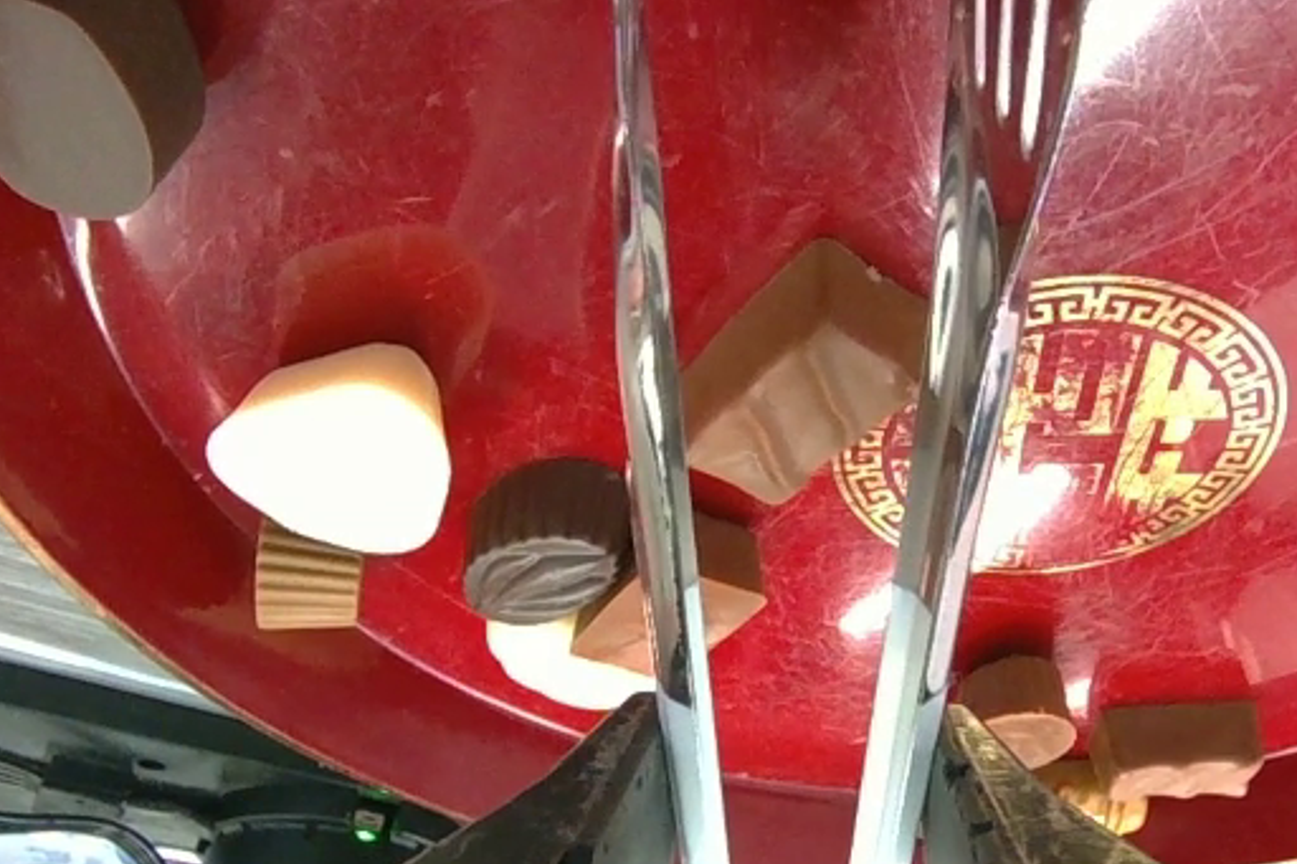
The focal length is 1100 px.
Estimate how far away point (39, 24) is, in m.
0.100
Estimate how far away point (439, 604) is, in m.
0.215
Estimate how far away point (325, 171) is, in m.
0.133
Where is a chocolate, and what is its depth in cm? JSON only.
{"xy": [553, 513], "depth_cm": 17.3}
